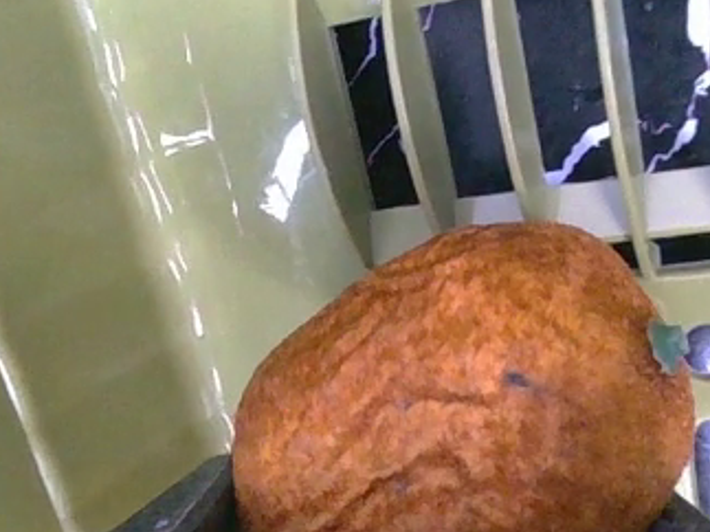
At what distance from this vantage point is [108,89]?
0.590 ft

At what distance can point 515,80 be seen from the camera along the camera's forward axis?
0.493 ft

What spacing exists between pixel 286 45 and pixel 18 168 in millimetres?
49

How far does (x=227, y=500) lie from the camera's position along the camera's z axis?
0.13 meters

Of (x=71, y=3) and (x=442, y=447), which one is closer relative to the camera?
(x=442, y=447)

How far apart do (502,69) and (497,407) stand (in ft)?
0.21

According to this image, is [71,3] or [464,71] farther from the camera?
[71,3]

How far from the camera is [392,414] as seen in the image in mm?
108

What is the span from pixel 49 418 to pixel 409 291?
8.1cm

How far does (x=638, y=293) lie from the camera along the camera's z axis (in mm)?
116

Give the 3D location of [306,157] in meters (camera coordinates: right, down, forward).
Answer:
(-0.008, -0.018, 0.170)

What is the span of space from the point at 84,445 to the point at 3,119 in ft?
0.19

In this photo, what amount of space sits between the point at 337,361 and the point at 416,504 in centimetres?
2.1

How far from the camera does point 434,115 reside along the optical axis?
0.16 metres

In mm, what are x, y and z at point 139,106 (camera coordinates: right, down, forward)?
(-38, -28, 180)

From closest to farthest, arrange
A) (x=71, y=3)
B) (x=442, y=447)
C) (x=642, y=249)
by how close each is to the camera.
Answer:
1. (x=442, y=447)
2. (x=642, y=249)
3. (x=71, y=3)

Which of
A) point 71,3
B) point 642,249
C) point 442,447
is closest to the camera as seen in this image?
point 442,447

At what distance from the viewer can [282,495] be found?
116 mm

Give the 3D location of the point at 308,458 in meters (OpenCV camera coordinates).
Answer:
(-0.005, 0.023, 0.114)

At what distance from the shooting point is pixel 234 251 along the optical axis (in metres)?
0.18

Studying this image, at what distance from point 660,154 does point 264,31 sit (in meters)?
0.07

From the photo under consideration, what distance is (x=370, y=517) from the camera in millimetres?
108

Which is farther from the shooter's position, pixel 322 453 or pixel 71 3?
pixel 71 3
